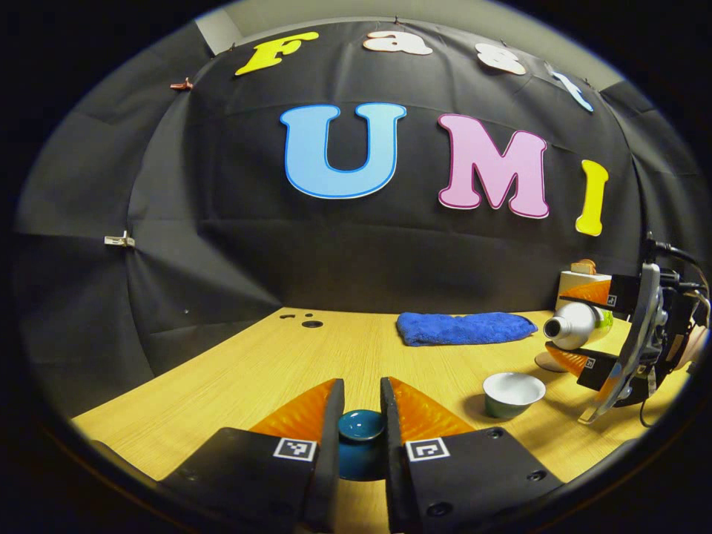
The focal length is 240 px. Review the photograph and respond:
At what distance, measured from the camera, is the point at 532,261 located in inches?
23.16

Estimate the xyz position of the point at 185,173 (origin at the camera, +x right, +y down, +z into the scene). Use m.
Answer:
(-0.523, -0.329, 0.539)

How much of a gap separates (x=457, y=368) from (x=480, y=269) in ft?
1.224

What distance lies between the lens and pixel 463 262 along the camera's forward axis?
0.611m

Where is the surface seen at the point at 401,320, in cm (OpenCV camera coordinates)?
(11.5, 15.3, 57.6)

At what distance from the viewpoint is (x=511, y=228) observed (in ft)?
1.869

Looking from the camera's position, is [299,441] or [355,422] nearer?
[299,441]

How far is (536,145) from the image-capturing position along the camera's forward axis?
1.588ft

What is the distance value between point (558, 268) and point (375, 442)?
2.735ft

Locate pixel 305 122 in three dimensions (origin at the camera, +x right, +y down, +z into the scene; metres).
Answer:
(-0.137, -0.444, 0.519)

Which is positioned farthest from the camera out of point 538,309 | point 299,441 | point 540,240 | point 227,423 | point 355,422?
point 538,309

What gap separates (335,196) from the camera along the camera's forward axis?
574 millimetres

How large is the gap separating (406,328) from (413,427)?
45.8 cm

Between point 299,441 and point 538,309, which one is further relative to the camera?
point 538,309

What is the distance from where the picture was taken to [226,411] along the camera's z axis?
0.202 metres

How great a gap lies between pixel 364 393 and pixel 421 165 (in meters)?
0.586

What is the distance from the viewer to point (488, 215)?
567 mm

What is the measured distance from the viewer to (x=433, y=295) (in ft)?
2.125

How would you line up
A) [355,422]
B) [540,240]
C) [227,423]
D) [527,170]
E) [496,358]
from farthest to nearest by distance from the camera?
[540,240] > [527,170] > [496,358] > [227,423] > [355,422]

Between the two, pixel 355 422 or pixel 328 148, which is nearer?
pixel 355 422

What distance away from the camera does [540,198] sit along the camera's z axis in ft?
1.728

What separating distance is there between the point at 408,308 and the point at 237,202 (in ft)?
1.961

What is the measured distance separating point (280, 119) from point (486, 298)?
84.3 cm
